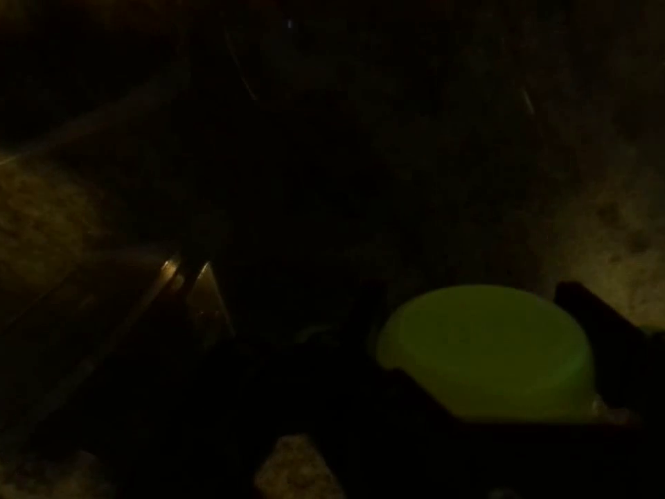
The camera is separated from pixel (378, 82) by 0.177 metres.
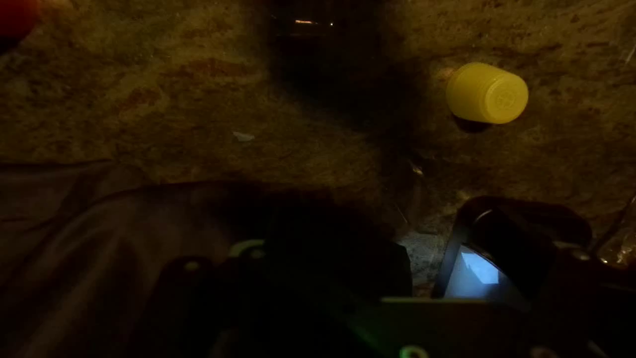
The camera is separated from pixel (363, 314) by 0.083 metres.
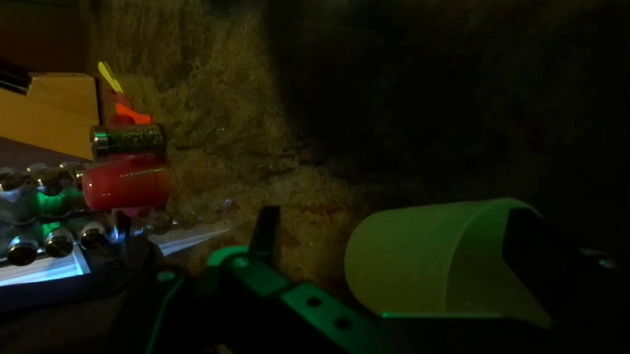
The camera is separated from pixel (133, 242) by 0.792 metres.
